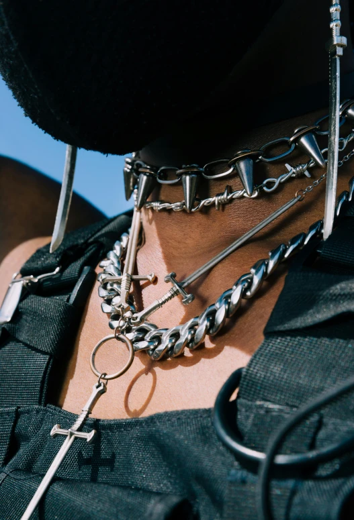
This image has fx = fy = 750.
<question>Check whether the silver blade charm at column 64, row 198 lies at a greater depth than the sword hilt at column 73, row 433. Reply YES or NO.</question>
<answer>YES</answer>
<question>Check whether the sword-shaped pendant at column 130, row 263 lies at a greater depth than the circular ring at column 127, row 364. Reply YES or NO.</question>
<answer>YES</answer>
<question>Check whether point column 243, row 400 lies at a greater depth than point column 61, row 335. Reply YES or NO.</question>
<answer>NO</answer>
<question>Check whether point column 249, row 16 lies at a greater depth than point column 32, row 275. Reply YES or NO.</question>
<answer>NO</answer>
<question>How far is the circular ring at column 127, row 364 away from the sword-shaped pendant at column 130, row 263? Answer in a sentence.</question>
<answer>Measured point to point, the circular ring at column 127, row 364 and the sword-shaped pendant at column 130, row 263 are 8 centimetres apart.</answer>
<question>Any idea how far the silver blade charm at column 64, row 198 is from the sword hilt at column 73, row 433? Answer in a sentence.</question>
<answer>From the silver blade charm at column 64, row 198 to the sword hilt at column 73, row 433 it is 19 centimetres.</answer>
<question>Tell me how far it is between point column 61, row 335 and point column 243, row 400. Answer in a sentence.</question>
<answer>Measured in 3D, the distance from point column 61, row 335 to point column 243, row 400 is 15 centimetres.</answer>
